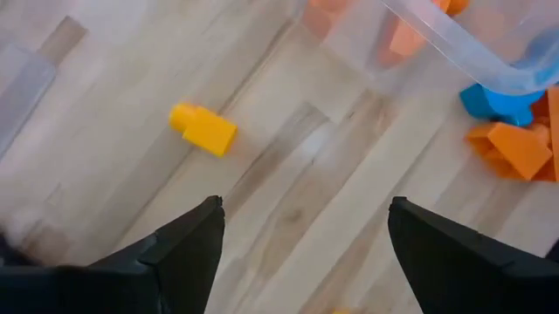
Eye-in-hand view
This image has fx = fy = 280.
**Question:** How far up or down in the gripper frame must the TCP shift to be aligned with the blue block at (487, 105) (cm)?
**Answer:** up 1.3cm

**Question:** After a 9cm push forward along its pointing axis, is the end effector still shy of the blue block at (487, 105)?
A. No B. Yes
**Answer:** B

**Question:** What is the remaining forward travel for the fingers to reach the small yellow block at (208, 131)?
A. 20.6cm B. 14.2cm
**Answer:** B

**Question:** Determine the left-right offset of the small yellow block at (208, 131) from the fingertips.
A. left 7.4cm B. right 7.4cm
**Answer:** A

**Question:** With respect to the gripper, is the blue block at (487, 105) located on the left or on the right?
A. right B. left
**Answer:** A

